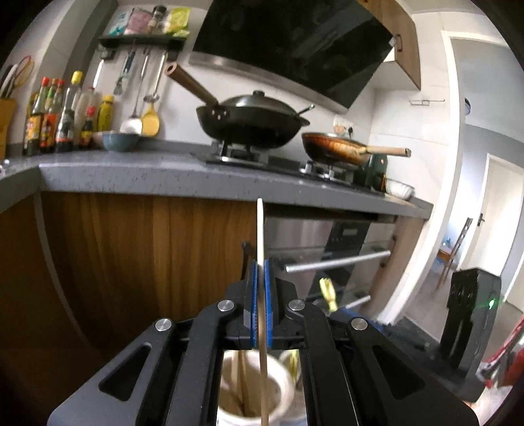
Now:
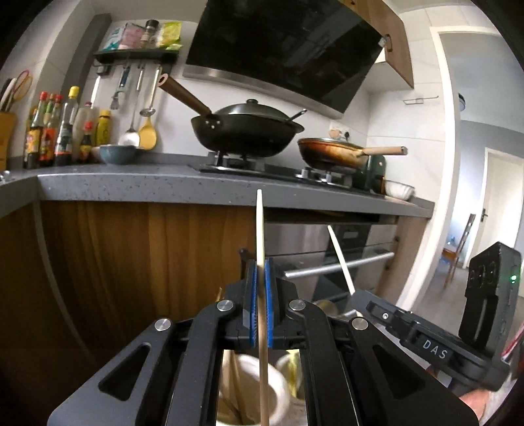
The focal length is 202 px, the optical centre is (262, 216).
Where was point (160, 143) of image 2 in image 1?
[163, 130]
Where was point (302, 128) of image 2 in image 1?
[308, 123]
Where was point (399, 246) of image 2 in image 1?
[396, 244]
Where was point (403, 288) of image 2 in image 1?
[397, 286]
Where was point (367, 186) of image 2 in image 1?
[368, 183]
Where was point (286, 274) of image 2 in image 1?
[286, 267]
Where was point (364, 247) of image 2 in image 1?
[362, 245]
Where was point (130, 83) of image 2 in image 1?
[134, 68]
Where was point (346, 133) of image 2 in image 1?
[350, 128]
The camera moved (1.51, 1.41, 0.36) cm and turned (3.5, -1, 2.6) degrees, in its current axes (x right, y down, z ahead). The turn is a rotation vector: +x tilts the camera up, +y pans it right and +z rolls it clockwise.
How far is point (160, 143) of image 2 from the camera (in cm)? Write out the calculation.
In image 1: (163, 130)
Lens distortion: too large to triangulate
Depth ≈ 74.9 cm
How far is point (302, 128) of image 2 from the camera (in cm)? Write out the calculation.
In image 1: (308, 123)
Lens distortion: too large to triangulate
Depth ≈ 60.9 cm
